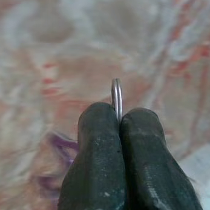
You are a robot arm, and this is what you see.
(1) Q: distance between the point at 112,53 and the point at 34,77 (cm)?
Solution: 14.1
(2) Can you tell if the point at 155,92 is closer to the camera than the point at 34,77? Answer yes or no.
Solution: No
(3) Looking at this photo, what's the depth of the point at 28,98 (cm)?
Solution: 36.6
(4) does the point at 0,92 sit closer to the lens than the point at 124,20 does
Answer yes or no.
Solution: Yes
(5) Is the separation between the point at 67,97 and the camera under 20 cm? Answer yes or no.
Solution: No
